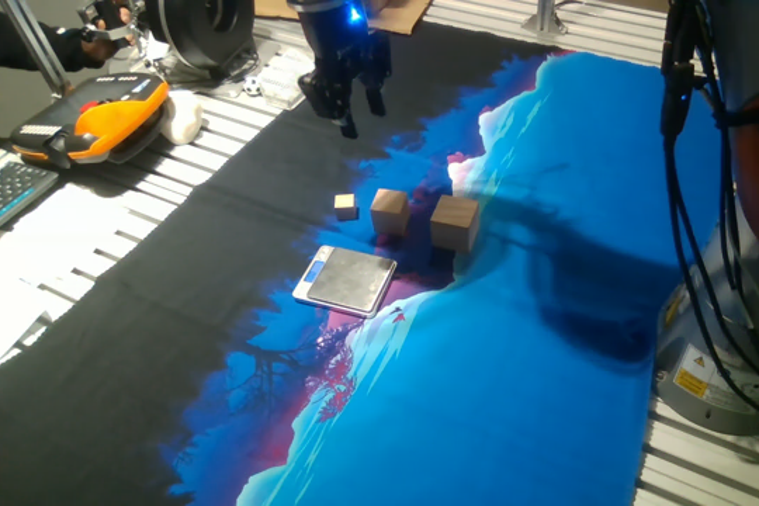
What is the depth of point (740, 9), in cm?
46.0
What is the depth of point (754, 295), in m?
0.649
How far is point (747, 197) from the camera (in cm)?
50.8
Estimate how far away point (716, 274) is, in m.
0.677
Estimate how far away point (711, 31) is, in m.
0.503
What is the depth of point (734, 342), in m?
0.669
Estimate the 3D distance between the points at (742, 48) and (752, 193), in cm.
10.9
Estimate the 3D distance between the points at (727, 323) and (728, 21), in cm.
32.0
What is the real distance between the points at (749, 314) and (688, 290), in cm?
7.9
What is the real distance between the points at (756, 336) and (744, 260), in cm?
7.7
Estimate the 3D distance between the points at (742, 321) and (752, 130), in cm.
24.3
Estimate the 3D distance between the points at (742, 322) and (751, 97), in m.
0.265
